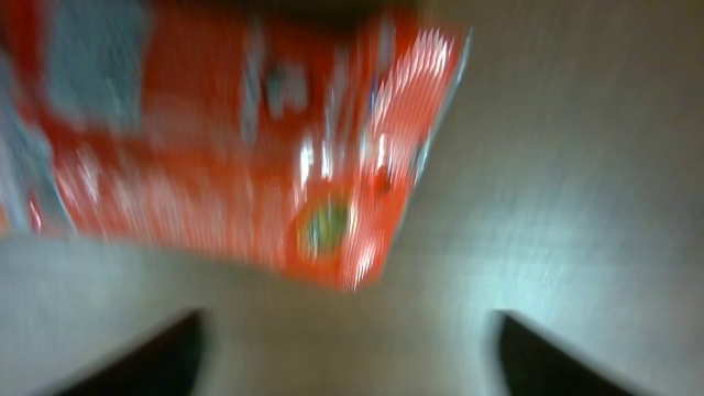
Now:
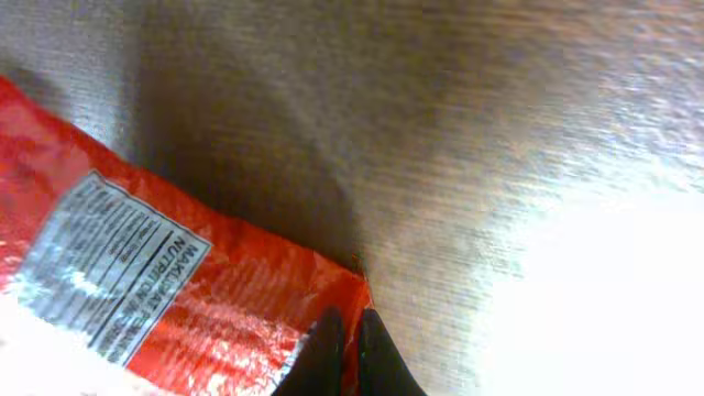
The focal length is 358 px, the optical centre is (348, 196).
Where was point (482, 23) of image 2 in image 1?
out of view
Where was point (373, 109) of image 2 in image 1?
out of view
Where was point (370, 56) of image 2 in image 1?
out of view
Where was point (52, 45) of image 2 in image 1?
out of view
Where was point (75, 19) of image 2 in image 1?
out of view
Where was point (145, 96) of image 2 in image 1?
out of view
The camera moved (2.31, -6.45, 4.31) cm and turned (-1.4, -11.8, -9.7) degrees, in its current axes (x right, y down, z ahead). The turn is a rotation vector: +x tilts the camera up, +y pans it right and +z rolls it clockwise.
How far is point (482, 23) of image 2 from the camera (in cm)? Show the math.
Same point in image 1: out of view, so can't triangulate
Depth by eye ≈ 6.7 cm
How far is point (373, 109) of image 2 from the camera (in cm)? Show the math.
Same point in image 1: out of view, so can't triangulate
Depth by eye ≈ 8.0 cm
